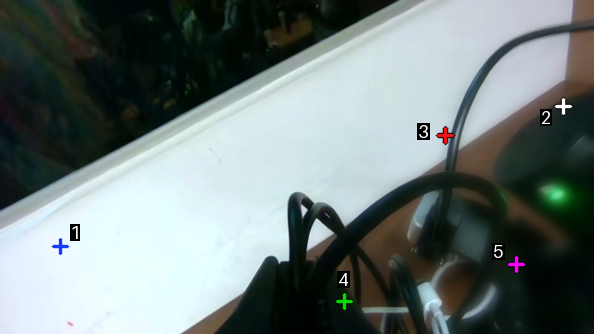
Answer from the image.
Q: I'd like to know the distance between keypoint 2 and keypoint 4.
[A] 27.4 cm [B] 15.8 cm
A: B
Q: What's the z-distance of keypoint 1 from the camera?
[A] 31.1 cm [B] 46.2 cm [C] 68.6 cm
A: B
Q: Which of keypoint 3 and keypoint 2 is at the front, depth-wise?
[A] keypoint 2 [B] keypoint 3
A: A
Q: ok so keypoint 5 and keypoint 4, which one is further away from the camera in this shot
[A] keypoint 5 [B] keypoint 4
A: A
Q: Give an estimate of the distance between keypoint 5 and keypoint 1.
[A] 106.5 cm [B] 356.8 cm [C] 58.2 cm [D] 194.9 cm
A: C
